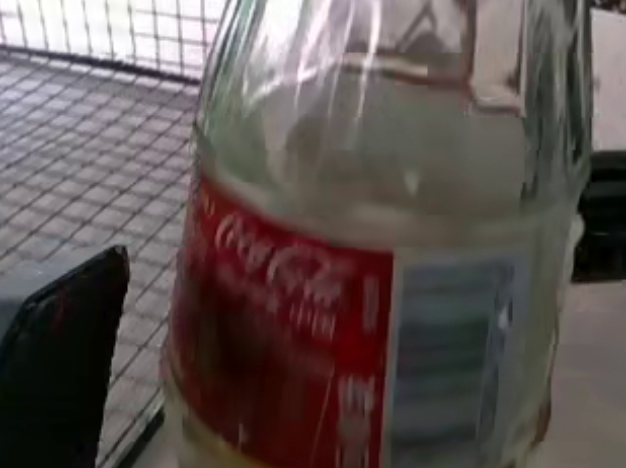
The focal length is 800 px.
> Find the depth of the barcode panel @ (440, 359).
8.9 cm, roughly.
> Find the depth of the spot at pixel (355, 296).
8.6 cm, roughly.
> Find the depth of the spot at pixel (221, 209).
9.2 cm, roughly.
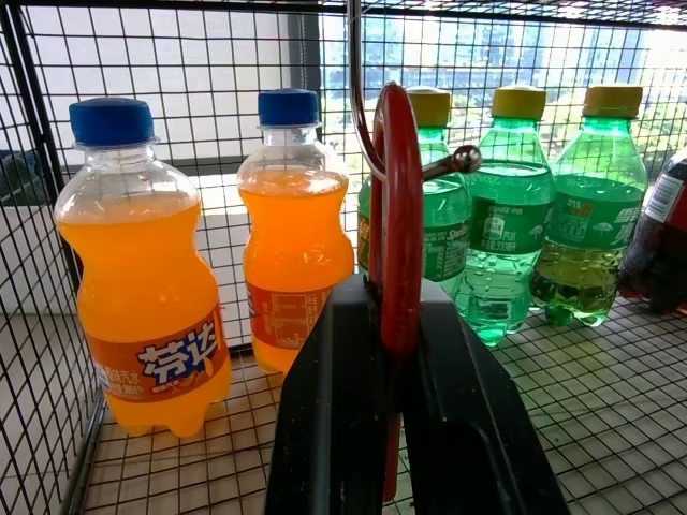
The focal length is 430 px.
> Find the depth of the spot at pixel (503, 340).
29.6 cm, roughly.
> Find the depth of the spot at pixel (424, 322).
7.0 cm, roughly.
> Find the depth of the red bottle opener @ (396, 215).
6.0 cm, roughly.
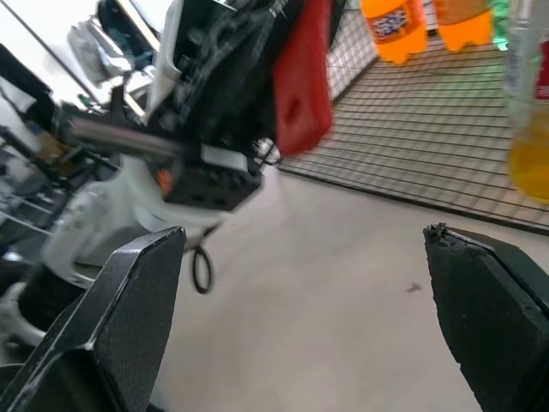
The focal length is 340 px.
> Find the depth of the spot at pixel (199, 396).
24.0 cm, roughly.
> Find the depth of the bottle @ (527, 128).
18.6 cm, roughly.
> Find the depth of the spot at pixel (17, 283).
25.3 cm, roughly.
